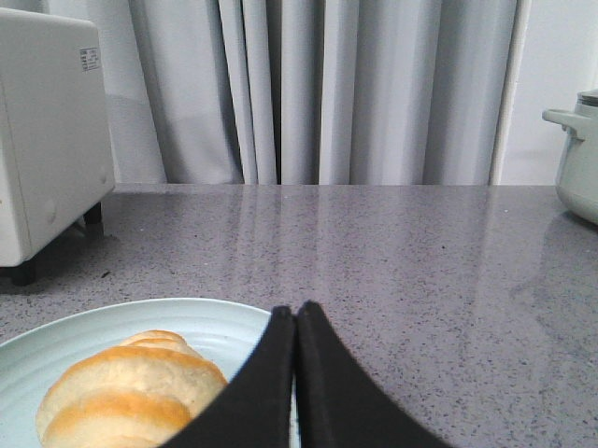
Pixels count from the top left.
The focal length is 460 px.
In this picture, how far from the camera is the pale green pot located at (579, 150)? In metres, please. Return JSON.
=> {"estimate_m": 0.498}
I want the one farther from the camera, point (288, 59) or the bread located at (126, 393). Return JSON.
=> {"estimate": "point (288, 59)"}
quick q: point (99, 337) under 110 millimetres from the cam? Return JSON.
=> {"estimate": false}
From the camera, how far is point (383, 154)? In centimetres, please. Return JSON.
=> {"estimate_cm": 70.6}
